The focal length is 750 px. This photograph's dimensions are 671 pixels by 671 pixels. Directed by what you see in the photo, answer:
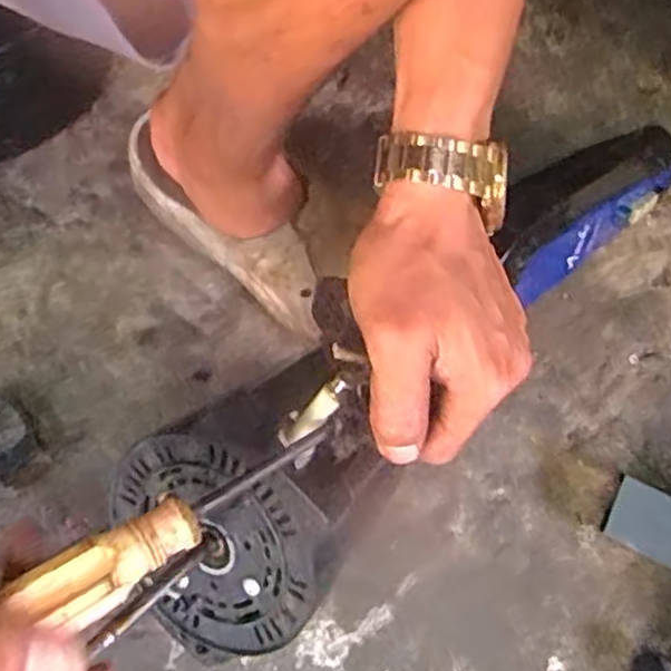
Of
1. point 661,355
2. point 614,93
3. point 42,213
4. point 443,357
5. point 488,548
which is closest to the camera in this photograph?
point 443,357

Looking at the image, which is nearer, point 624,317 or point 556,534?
point 556,534

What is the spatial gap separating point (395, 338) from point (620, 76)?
520 mm

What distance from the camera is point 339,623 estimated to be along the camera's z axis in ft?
1.517

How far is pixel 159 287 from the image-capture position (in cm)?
56.9

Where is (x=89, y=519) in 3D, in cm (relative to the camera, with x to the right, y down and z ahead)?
(-14.7, 11.0, 48.4)

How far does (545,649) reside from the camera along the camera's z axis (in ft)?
1.493

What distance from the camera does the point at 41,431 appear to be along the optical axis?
1.661ft

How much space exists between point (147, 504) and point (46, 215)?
0.307 metres

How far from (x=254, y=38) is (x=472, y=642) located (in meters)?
0.360

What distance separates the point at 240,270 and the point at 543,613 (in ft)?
0.979

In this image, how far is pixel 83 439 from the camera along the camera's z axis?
0.501m

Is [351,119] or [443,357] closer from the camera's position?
[443,357]

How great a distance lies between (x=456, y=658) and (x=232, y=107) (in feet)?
1.118

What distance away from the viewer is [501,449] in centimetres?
51.1

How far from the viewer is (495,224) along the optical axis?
32.6 centimetres

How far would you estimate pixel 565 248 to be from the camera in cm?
46.6

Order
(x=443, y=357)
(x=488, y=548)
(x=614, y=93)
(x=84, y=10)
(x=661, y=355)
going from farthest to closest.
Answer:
(x=614, y=93) → (x=661, y=355) → (x=488, y=548) → (x=84, y=10) → (x=443, y=357)

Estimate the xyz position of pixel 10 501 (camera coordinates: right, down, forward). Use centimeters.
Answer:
(-19.6, 9.9, 48.9)

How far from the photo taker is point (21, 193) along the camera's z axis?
1.974ft

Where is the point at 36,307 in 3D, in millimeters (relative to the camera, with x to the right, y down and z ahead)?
(-212, -22, 556)

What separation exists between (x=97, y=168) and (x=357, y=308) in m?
0.399
